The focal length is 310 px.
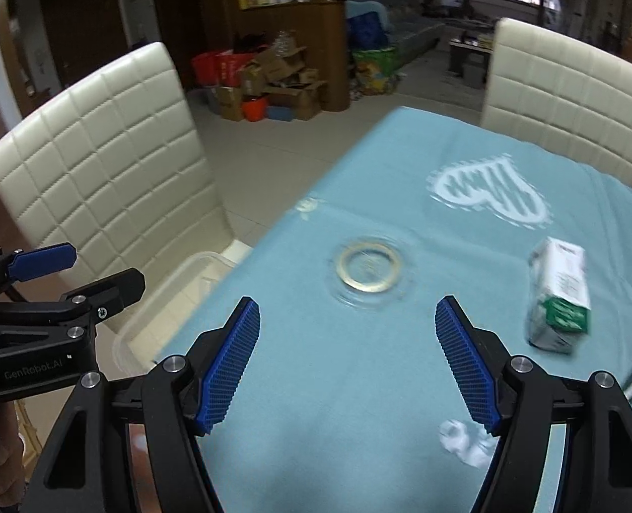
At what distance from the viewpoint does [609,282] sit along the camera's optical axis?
0.746 feet

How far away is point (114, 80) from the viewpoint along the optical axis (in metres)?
0.374

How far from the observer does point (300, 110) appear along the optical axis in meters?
2.044

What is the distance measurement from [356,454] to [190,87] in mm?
3750

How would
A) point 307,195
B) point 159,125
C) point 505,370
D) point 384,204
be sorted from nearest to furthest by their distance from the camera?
point 505,370
point 384,204
point 307,195
point 159,125

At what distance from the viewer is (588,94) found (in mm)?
343

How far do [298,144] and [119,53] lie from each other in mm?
3065

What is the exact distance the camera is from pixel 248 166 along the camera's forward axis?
178.1cm

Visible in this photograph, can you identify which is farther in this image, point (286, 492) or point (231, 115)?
point (231, 115)

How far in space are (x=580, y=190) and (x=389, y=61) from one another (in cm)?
231.3

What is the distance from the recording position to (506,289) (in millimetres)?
253

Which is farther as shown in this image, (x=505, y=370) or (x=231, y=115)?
(x=231, y=115)

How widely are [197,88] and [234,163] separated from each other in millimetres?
1974

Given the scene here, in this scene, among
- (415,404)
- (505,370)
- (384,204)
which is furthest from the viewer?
(384,204)

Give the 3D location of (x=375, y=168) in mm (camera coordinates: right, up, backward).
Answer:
(77, 114, -389)

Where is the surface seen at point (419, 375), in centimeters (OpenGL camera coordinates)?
(7.8, -9.4, -22.0)

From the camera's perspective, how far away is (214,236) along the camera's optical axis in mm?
693

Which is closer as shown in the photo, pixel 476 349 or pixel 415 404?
pixel 476 349

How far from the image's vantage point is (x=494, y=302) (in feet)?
0.811

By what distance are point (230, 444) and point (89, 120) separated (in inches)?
19.68

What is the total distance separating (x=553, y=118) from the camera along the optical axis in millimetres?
419

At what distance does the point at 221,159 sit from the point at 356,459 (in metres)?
1.962

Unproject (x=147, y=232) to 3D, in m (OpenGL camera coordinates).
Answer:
(-0.332, 0.040, -0.545)
